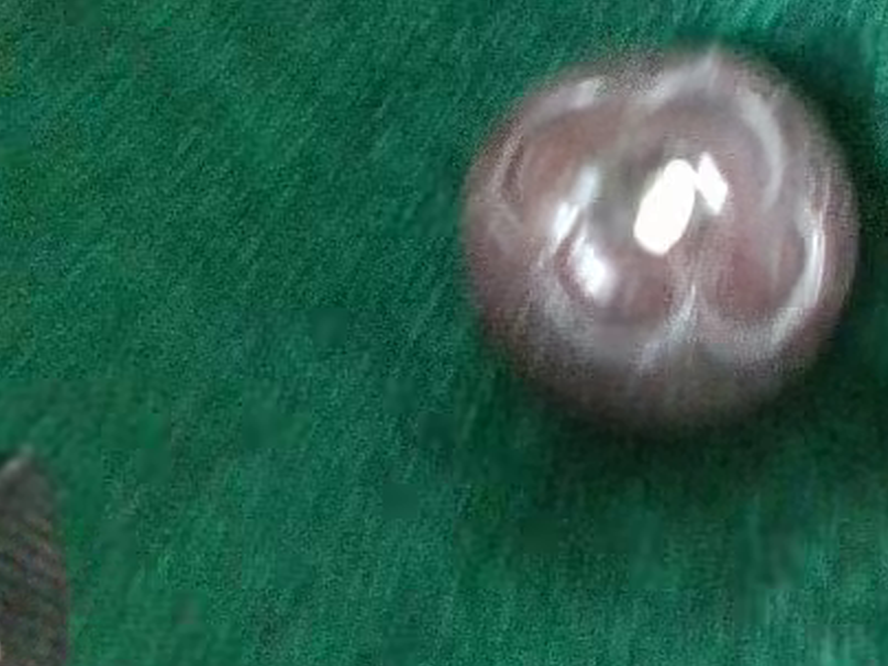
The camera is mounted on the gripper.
Question: How far left/right must the TCP travel to sit in line with the fruit @ x=660, y=231, in mm? Answer in a sentence.
Answer: To line the gripper up with the fruit @ x=660, y=231, it needs to move 14 millimetres to the right.

Question: How far must you still advance to be level with the fruit @ x=660, y=231, in mm? Answer in a sentence.
Answer: The along-axis distance from the fingertips to the fruit @ x=660, y=231 works out to 64 millimetres.

Question: up or down, end-effector frame, gripper line to the fruit @ x=660, y=231, how far
Answer in mm. Answer in a sentence.
Answer: Aligning the fingers with the fruit @ x=660, y=231, as seen in the wrist camera, takes a vertical move of 2 millimetres up.

